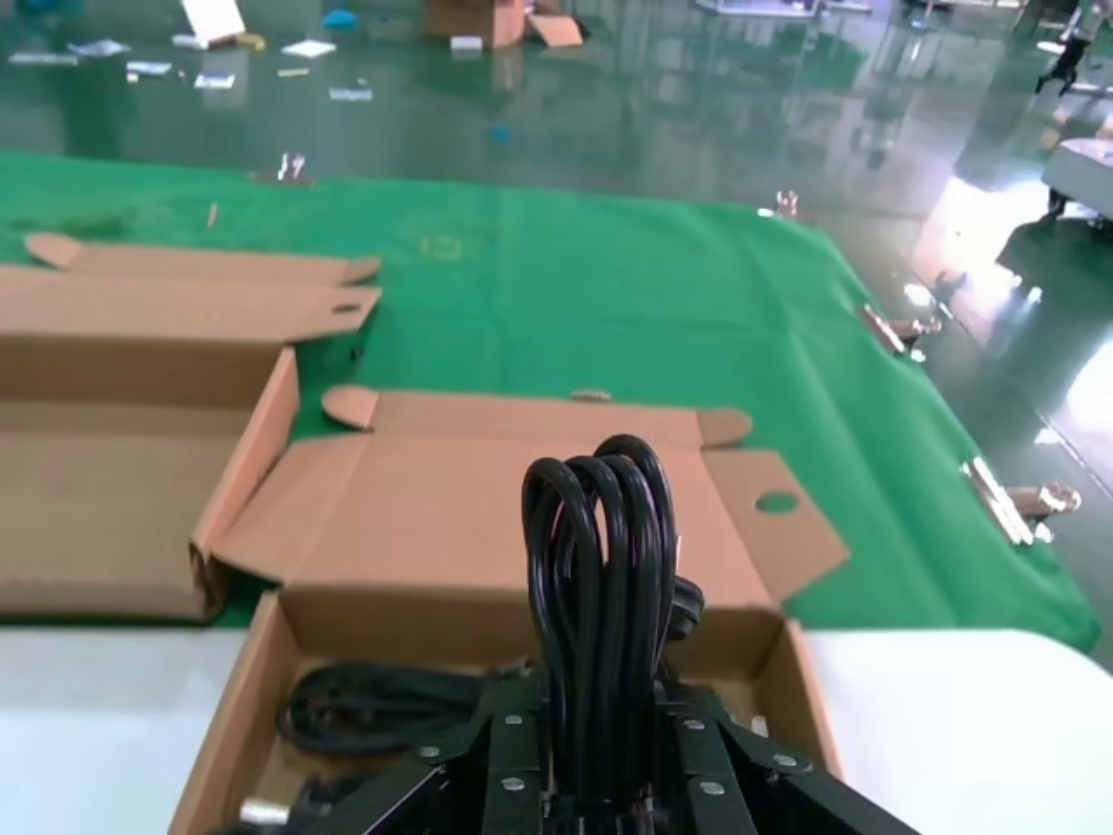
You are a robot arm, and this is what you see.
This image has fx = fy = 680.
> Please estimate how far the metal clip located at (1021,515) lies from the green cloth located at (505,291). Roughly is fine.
46 cm
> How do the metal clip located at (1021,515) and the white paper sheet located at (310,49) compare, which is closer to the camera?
The metal clip
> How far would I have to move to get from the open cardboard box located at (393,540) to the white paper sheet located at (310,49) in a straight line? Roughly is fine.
424 cm
